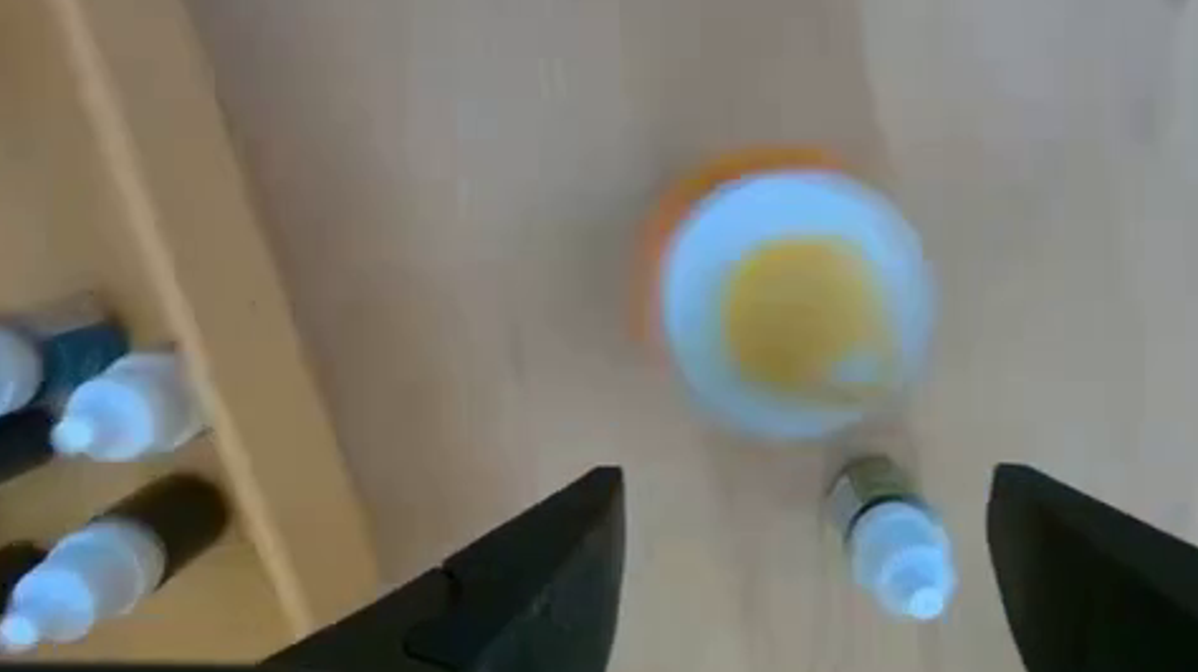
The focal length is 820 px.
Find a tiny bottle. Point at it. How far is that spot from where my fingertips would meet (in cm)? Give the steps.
Where the fingertips would meet: at (783, 501), depth ≈ 11.0 cm
Tiny bottle: at (112, 562), depth ≈ 15.0 cm
Forward = object depth − fingertip depth = 15.0 − 11.0 = 4.0 cm
Right of the fingertips ≈ -12.1 cm
Down from the fingertips ≈ 1.9 cm
Straight-line distance = √(forward² + right² + down²) = √(4.0² + (-12.1)² + 1.9²) = 12.9 cm
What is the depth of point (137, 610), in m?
0.19
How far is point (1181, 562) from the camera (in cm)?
7.3
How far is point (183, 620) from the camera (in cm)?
19.5
